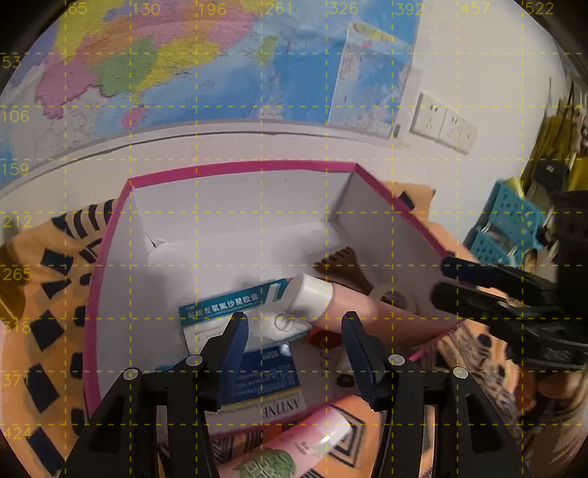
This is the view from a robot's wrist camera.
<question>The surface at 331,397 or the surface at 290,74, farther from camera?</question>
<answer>the surface at 290,74</answer>
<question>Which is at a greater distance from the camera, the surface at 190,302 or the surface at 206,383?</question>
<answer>the surface at 190,302</answer>
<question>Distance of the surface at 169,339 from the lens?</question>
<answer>189 mm</answer>
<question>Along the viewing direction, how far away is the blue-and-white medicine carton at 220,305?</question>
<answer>205 mm</answer>
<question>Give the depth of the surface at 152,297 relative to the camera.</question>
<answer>214 mm</answer>
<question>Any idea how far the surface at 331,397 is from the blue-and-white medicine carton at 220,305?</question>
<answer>133 mm</answer>
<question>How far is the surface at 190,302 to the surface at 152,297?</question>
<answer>47 mm</answer>
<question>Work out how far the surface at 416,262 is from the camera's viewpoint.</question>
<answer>224 mm</answer>
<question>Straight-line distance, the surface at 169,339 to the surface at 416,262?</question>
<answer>271 mm</answer>
